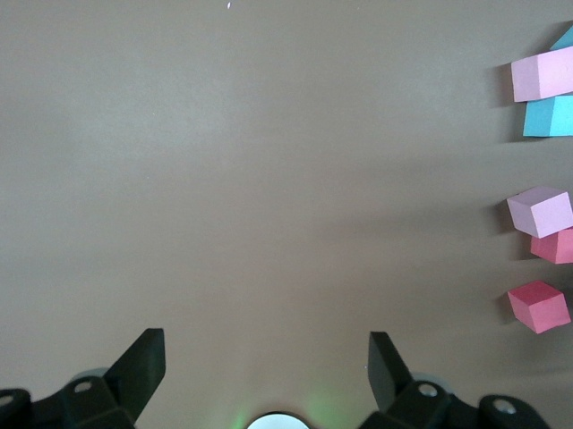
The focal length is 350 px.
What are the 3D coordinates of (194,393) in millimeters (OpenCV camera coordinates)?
(-190, 354, 695)

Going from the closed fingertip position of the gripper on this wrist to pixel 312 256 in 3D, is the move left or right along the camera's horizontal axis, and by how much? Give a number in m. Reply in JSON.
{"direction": "right", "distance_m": 0.052}

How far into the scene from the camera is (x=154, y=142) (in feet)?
1.907

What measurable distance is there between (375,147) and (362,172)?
0.048 meters

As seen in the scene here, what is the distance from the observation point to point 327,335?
2.184 feet

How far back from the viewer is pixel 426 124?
1.891ft

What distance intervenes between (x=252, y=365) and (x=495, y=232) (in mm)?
520

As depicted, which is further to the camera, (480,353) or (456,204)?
(480,353)

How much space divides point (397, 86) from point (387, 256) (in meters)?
0.292

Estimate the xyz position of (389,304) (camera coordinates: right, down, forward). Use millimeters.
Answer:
(189, 162, 651)

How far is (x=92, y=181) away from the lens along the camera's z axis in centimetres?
59.6

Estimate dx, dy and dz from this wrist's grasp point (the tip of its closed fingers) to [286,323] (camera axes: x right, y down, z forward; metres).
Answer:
(0.004, 0.139, 0.496)

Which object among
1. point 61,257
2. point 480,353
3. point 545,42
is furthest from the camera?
point 480,353

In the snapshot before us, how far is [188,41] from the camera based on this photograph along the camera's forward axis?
54.5 cm

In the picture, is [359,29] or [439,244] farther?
[439,244]

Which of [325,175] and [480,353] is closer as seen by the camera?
[325,175]

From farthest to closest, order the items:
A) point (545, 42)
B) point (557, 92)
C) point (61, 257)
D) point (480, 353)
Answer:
point (480, 353), point (61, 257), point (545, 42), point (557, 92)

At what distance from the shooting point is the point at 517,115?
573mm

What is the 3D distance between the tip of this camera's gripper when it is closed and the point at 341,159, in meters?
0.465

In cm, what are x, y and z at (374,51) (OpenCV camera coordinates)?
(13.6, -26.7, 55.0)

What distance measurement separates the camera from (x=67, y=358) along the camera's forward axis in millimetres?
676

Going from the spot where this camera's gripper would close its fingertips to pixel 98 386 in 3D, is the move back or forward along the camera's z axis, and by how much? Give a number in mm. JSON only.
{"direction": "back", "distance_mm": 59}

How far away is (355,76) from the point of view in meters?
0.558

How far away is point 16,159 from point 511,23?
84.1cm

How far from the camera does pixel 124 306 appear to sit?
2.134ft

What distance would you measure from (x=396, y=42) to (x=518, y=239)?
1.345 ft

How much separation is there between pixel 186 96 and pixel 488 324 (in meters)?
0.691
